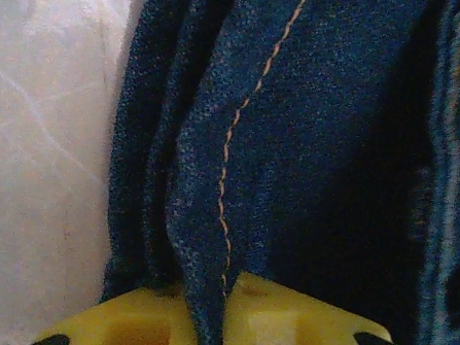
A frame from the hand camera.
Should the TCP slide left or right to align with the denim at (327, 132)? Right, as far as I can tell.
